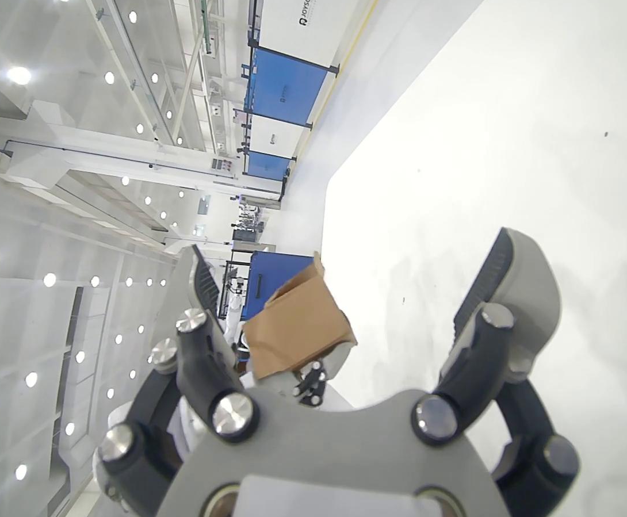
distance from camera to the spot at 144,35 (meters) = 3.979
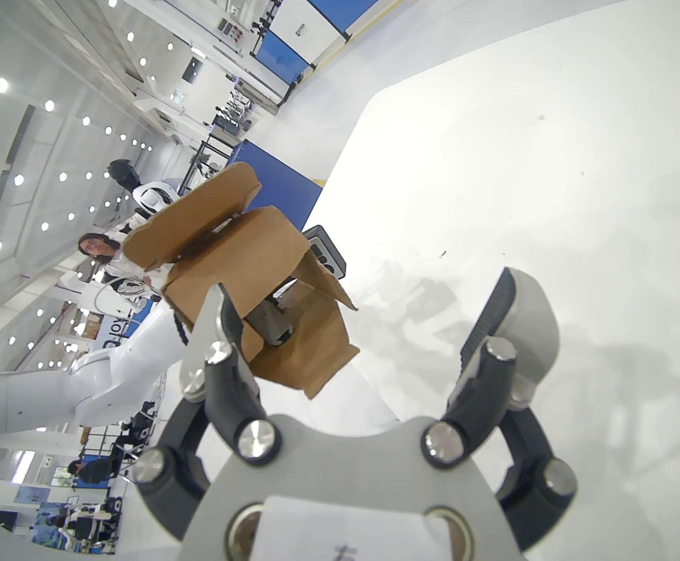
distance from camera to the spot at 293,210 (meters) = 1.466
